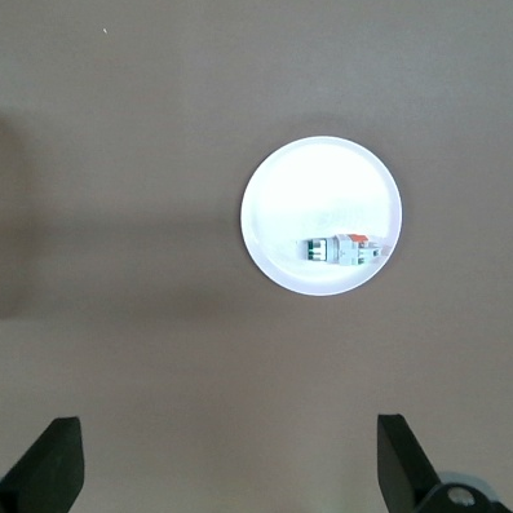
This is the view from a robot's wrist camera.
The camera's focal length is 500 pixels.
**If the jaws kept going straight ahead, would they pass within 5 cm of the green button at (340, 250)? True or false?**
False.

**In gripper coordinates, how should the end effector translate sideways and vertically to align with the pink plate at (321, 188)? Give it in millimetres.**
Right by 83 mm, up by 72 mm.

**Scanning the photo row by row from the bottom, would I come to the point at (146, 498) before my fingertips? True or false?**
True.

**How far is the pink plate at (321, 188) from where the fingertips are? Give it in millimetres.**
~441 mm.

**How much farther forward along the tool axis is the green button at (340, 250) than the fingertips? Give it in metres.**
~0.40 m.

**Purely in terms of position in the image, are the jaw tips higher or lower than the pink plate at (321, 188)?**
Lower.

